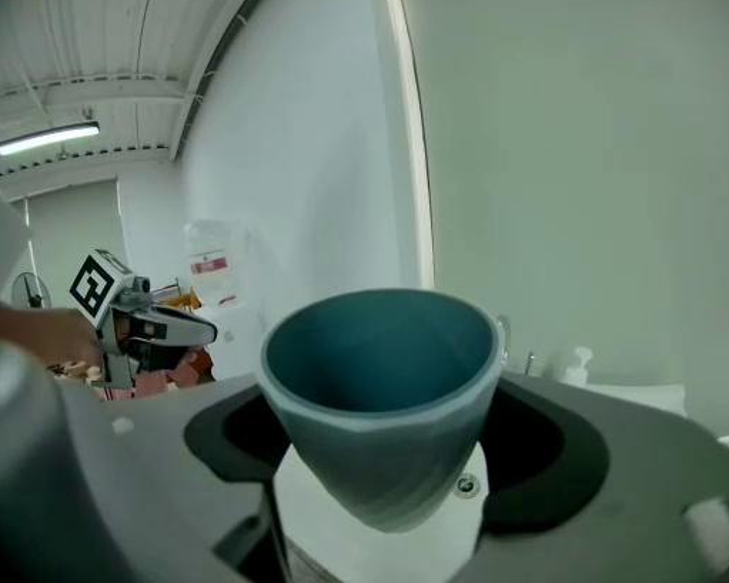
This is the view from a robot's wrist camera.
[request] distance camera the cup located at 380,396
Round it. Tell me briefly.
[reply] Maybe 11 centimeters.
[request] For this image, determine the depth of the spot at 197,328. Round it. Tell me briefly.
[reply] 24 centimeters or so.
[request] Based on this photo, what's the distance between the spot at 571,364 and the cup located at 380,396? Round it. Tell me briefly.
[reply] Roughly 44 centimeters.
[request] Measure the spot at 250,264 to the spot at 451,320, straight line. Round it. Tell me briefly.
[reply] About 134 centimeters apart.
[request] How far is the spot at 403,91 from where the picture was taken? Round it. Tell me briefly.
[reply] 47 centimeters.
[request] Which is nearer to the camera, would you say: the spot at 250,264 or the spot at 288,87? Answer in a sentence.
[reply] The nearer one is the spot at 288,87.
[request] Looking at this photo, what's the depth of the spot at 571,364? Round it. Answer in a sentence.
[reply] The camera is 31 centimeters from the spot at 571,364.
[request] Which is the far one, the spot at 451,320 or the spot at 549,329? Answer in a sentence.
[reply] The spot at 549,329 is farther.
